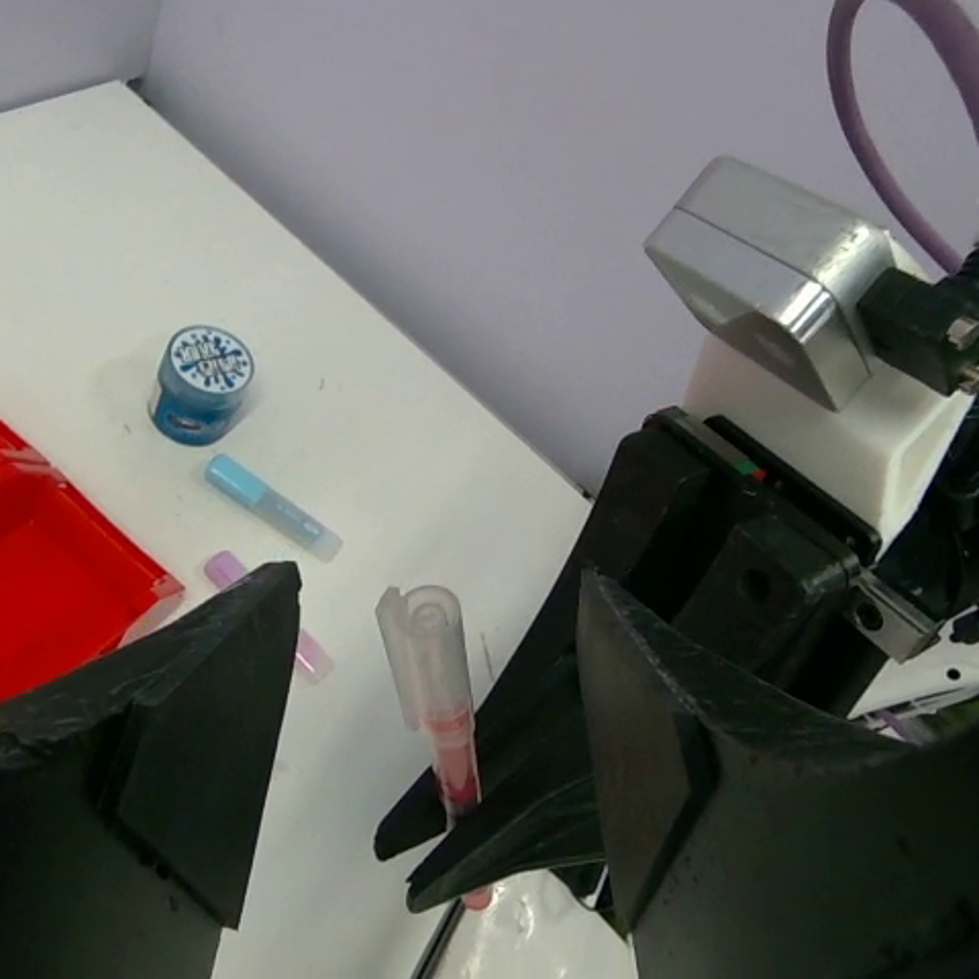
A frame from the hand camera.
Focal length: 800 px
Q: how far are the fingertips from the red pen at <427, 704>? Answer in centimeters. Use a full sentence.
The distance from the fingertips to the red pen at <427, 704> is 2.3 centimeters.
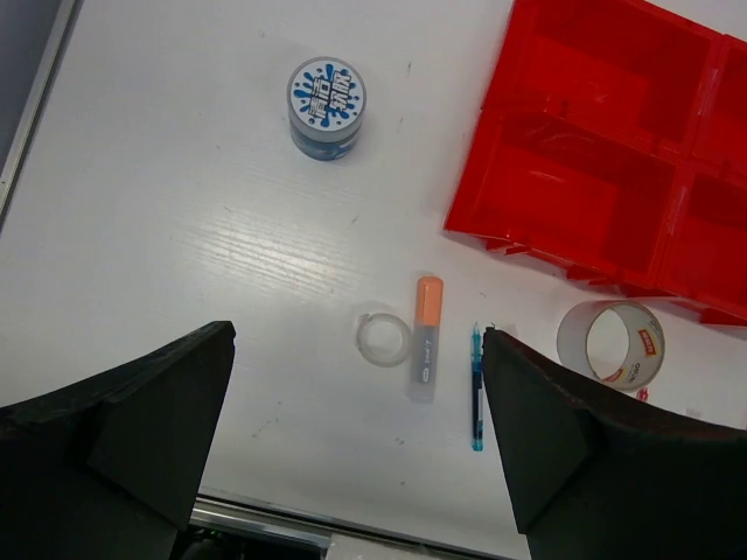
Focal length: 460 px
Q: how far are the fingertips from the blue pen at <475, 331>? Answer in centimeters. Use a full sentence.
The distance from the fingertips to the blue pen at <475, 331> is 31.5 centimeters.
